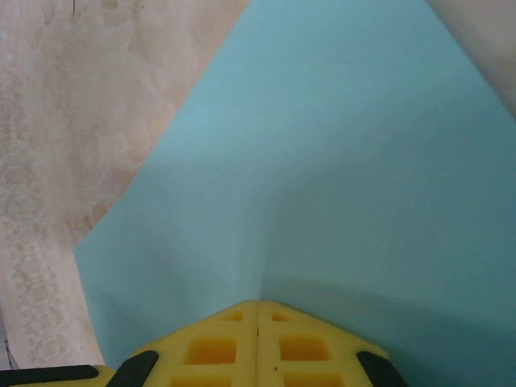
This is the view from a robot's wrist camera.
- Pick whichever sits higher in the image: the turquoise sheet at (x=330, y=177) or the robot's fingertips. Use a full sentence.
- The turquoise sheet at (x=330, y=177) is higher in the image.
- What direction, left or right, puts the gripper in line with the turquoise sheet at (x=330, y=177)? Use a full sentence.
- The side of the gripper that the turquoise sheet is on is the right.
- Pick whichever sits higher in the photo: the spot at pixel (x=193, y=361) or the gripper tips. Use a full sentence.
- The gripper tips are higher in the photo.
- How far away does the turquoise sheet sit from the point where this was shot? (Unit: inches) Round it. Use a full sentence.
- Seen from the camera, the turquoise sheet lies at a depth of 3 inches.
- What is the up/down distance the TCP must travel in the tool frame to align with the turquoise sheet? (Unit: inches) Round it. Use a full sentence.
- Relative to where the jaws point in the wrist view, the turquoise sheet is 2 inches up.
